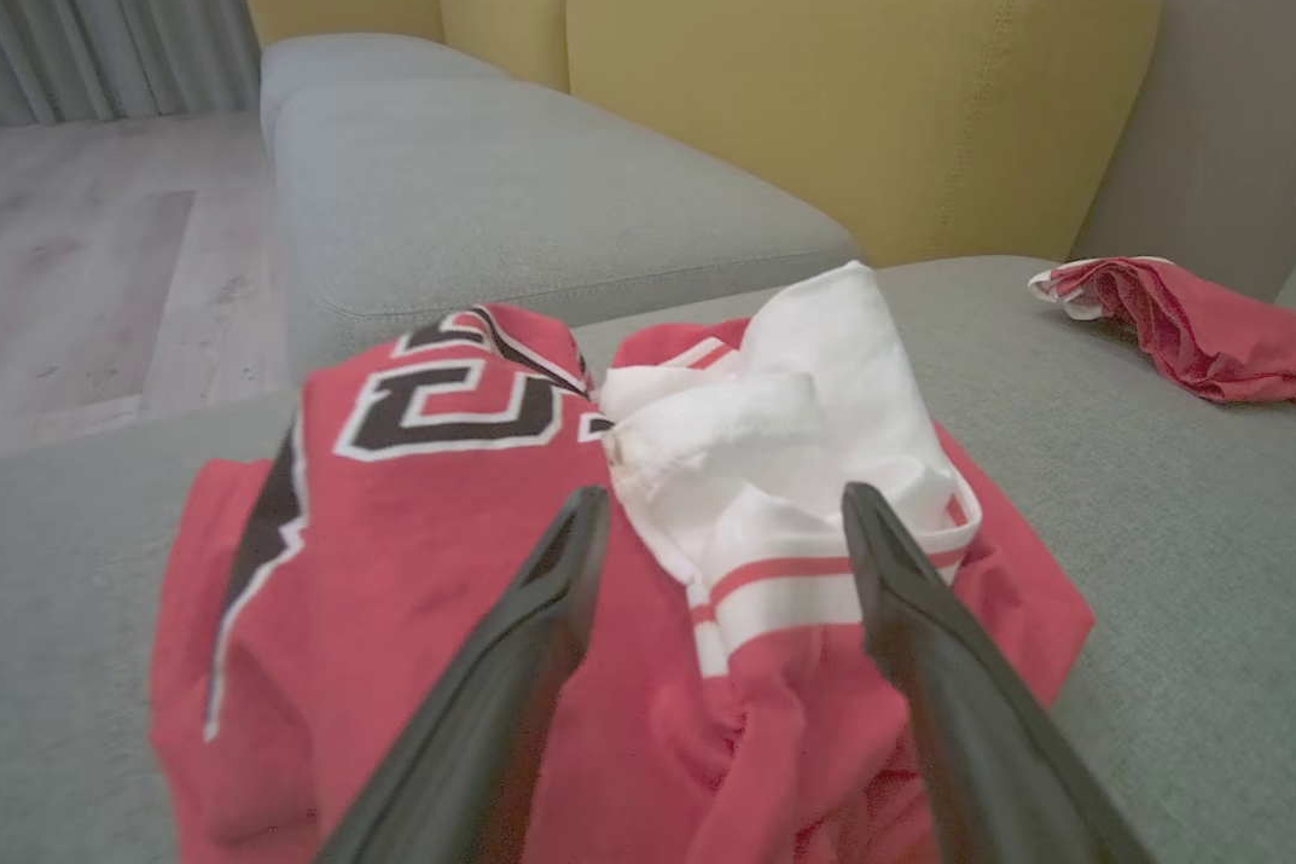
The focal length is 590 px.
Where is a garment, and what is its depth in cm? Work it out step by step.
Pixel: (1239, 348)
Endpoints: (1180, 385), (1219, 286)
Size in the image = √((1219 - 1180)² + (385 - 286)²) = 106 px
Actual size ≈ 6.2 cm
Depth = focal length · actual size / size in the image = 590 · 6.2 / 106 = 34.5 cm
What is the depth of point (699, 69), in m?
0.901
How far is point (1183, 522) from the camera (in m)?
0.251
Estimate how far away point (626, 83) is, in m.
1.110
